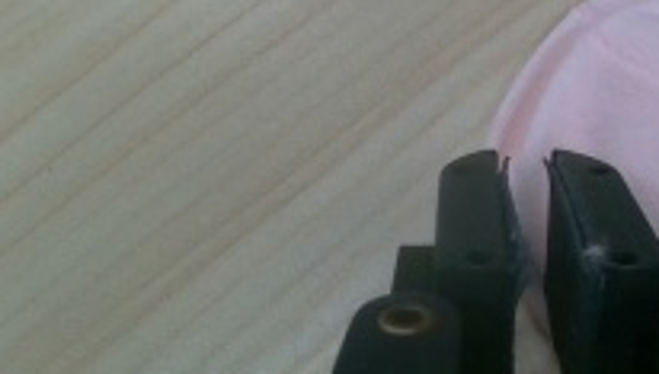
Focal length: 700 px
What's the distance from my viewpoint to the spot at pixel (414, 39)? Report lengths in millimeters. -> 138 mm
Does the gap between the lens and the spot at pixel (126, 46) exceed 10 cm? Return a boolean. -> true
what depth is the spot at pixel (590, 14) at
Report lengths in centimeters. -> 12.3 cm
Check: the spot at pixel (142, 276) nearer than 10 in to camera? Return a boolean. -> true
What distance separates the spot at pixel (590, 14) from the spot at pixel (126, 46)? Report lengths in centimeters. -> 9.5 cm
